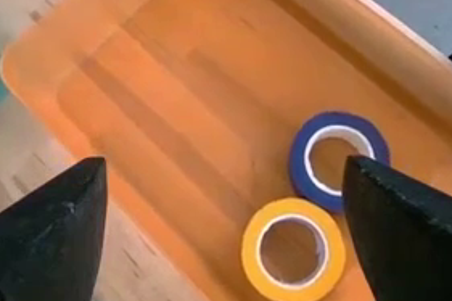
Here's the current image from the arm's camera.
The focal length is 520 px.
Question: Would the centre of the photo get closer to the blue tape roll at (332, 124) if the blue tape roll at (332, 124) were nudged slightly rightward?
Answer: No.

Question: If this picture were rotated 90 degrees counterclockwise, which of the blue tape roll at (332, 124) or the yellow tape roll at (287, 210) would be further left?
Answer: The blue tape roll.

